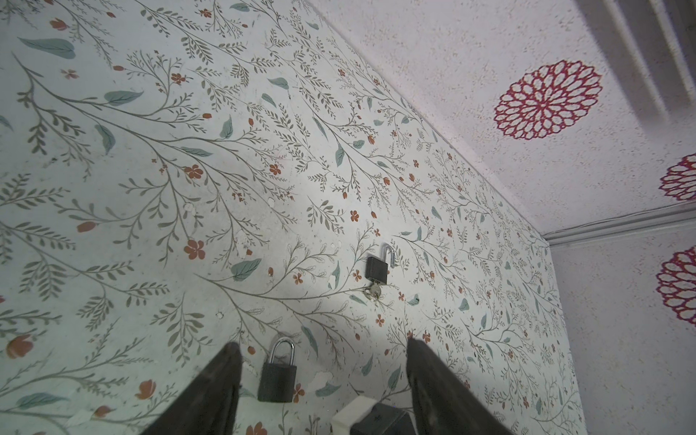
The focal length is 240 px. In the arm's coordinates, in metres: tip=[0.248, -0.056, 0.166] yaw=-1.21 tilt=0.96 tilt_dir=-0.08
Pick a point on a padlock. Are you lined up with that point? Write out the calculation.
Padlock: pixel (276, 385)
Spot straight below the gripper: (231, 333)
Error right in the picture ≈ 0.044 m
Error up in the picture ≈ -0.042 m
Picture right, in the arm's axes = (cos(yaw), sin(yaw)) = (cos(-1.21), sin(-1.21)) = (0.353, -0.936)
Picture up, in the arm's axes = (-sin(yaw), cos(yaw)) = (0.936, 0.353)
Move = error right × picture right + error up × picture up = 0.044 × (0.353, -0.936) + (-0.042) × (0.936, 0.353) = (-0.024, -0.056) m
Goal = tip + move = (0.248, -0.056) + (-0.024, -0.056) = (0.224, -0.112) m
Length of the move = √((-0.024)² + (-0.056)²) = 0.061 m
Lined up (within 0.02 m)? 0.061 ≥ 0.02, so no
